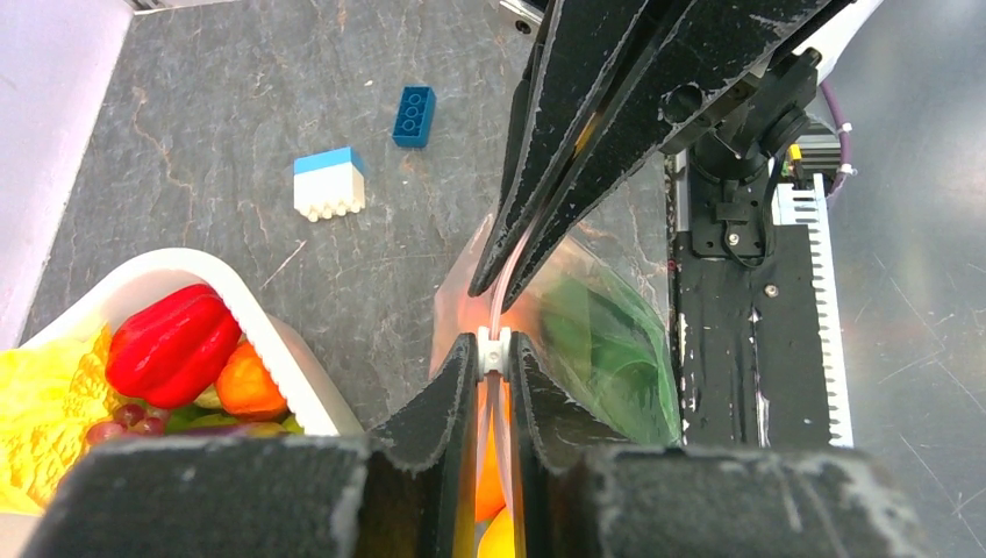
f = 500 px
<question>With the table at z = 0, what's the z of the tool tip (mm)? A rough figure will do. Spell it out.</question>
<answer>Three hundred four millimetres.</answer>
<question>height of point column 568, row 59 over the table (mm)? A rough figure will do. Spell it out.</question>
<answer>Three hundred fifty-five millimetres.</answer>
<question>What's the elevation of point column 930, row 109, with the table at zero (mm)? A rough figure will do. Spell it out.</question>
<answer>Zero millimetres.</answer>
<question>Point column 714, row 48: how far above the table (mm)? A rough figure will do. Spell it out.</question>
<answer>Three hundred fifty-nine millimetres.</answer>
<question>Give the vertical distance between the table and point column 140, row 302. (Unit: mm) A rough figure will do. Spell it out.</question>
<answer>One hundred twenty-three millimetres.</answer>
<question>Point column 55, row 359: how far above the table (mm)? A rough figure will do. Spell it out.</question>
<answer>One hundred thirty-nine millimetres.</answer>
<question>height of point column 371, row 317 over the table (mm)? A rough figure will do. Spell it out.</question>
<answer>Zero millimetres.</answer>
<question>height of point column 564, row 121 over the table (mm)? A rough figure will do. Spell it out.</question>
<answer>Three hundred forty-four millimetres.</answer>
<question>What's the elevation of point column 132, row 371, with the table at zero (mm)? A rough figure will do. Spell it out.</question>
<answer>One hundred forty-six millimetres.</answer>
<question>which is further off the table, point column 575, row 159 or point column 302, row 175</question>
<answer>Point column 575, row 159.</answer>
